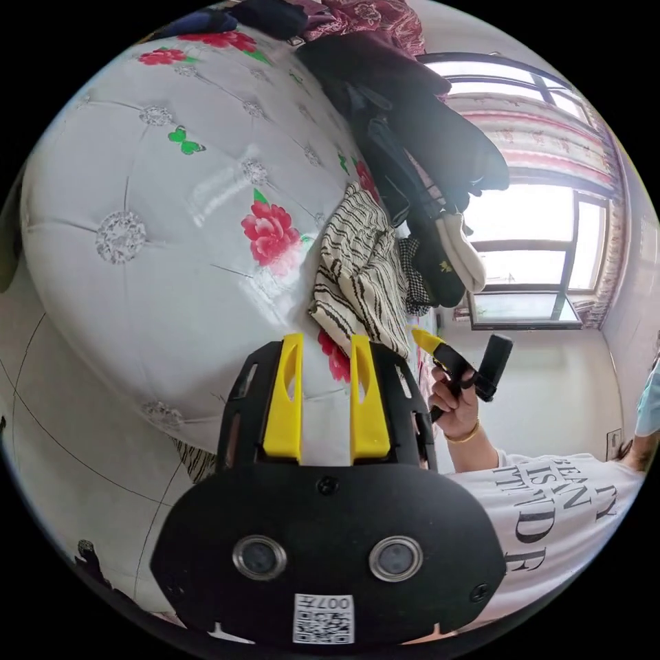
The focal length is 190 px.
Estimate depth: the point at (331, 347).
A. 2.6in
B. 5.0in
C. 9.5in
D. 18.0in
C.
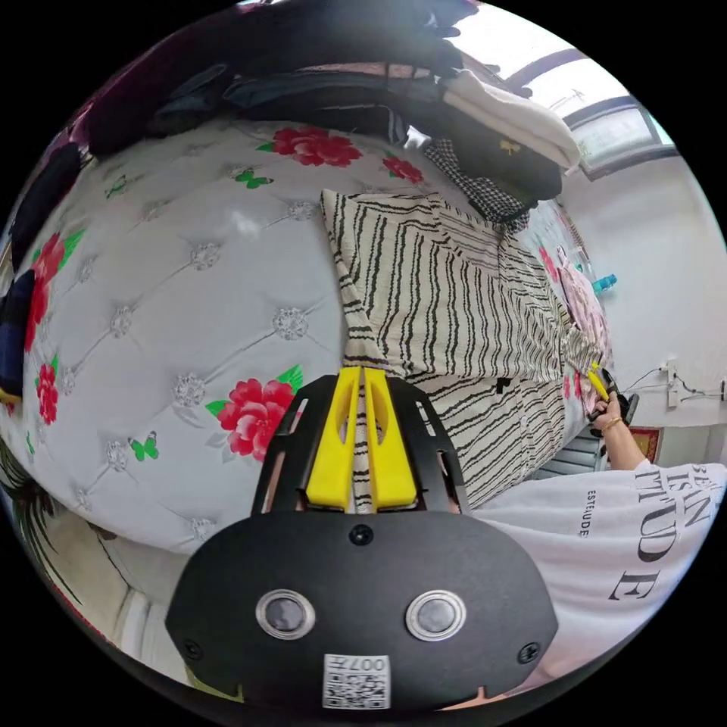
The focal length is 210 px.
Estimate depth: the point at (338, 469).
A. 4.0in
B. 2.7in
B.
